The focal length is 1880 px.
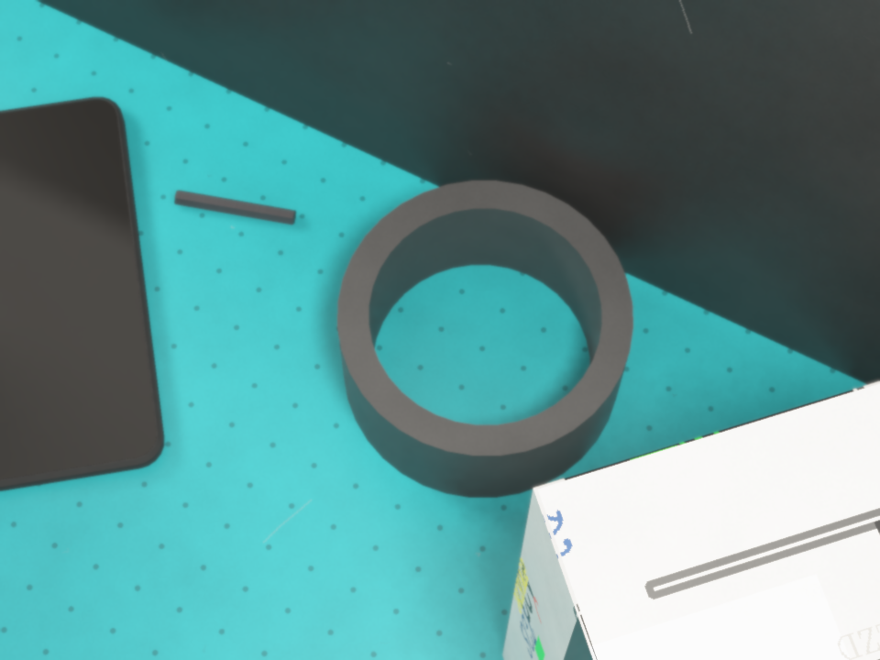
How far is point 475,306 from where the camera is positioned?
0.663m

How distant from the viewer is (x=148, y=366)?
0.645m

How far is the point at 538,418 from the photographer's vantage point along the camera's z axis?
0.597 meters

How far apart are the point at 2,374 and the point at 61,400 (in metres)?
0.023

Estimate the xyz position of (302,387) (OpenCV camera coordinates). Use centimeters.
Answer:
(-4.8, 2.0, 65.1)

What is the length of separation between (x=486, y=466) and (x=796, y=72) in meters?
0.171

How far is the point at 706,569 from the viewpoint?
1.406 ft

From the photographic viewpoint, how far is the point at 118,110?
682 millimetres

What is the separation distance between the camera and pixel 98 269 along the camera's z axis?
65.8 cm

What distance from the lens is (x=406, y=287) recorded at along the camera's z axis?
66.0 cm

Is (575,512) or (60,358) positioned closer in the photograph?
(575,512)

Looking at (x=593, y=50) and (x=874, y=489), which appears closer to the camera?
(x=874, y=489)

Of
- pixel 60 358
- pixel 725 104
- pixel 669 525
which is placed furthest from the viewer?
pixel 60 358

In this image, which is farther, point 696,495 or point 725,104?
point 725,104

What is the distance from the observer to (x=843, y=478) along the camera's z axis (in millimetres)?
437

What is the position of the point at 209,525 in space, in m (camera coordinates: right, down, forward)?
(-0.078, 0.066, 0.633)

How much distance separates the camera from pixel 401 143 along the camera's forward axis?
0.662 meters

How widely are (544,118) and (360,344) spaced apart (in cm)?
9.3

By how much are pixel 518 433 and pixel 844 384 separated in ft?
0.427

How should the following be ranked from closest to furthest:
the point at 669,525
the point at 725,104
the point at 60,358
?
the point at 669,525 < the point at 725,104 < the point at 60,358

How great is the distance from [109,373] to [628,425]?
7.06 inches

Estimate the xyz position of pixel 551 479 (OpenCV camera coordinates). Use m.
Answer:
(0.038, 0.051, 0.639)

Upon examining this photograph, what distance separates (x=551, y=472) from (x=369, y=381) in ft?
0.240
